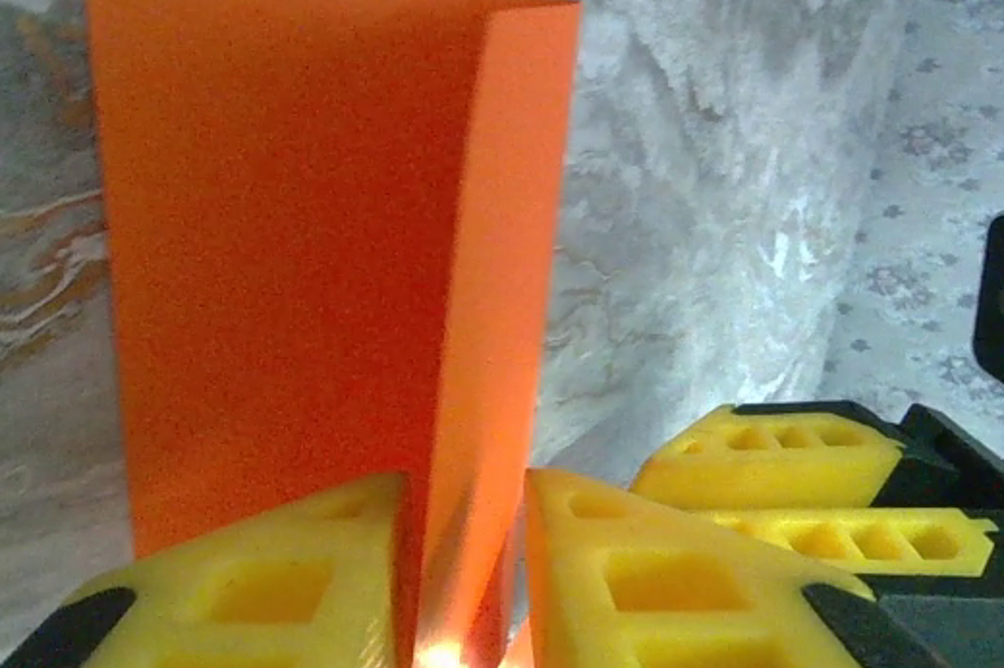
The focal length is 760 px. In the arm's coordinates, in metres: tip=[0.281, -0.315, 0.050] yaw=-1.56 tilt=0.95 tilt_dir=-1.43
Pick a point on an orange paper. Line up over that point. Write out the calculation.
Orange paper: at (331, 163)
Spot straight below the gripper: (271, 416)
Error right in the image ≈ -0.009 m, after correcting for the viewing angle (in raw pixels, the point is right of the landing spot)
Error up in the image ≈ 0.045 m
Image right, in the arm's axes = (cos(yaw), sin(yaw)) = (cos(-1.56), sin(-1.56)) = (0.011, -1.000)
Image up, in the arm's axes = (-sin(yaw), cos(yaw)) = (1.000, 0.011)
Move = error right · image right + error up · image up = -0.009 · (0.011, -1.000) + 0.045 · (1.000, 0.011) = (0.045, 0.009) m
New position = tip + move = (0.281, -0.315) + (0.045, 0.009) = (0.326, -0.306) m
Distance to move = √(0.045² + 0.009²) = 0.046 m
Lined up before moving (within 0.02 m)? 0.046 ≥ 0.02, so no
